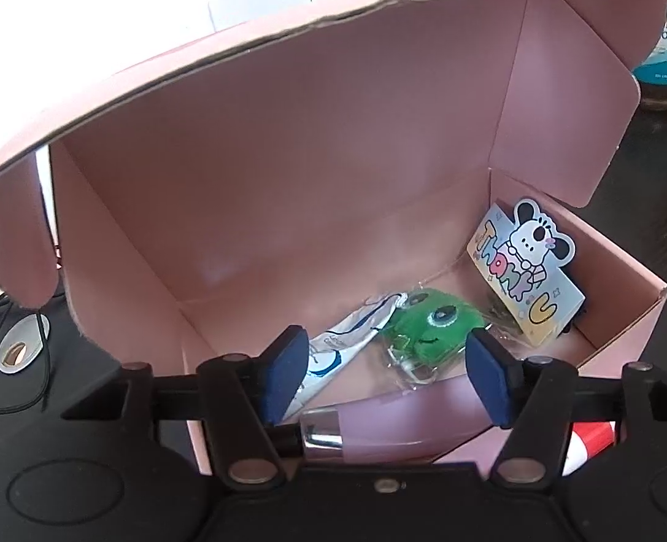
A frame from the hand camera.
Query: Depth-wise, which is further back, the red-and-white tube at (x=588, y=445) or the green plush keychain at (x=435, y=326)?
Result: the green plush keychain
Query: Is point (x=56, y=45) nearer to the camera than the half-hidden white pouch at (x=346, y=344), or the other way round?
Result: the half-hidden white pouch at (x=346, y=344)
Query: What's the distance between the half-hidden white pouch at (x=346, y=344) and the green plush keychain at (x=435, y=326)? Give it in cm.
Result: approximately 4.1 centimeters
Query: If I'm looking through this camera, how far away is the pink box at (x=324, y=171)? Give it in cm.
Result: approximately 16.9 centimeters
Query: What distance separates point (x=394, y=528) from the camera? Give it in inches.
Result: approximately 2.0 inches
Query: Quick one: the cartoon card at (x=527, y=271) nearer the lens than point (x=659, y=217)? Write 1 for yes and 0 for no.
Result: 1
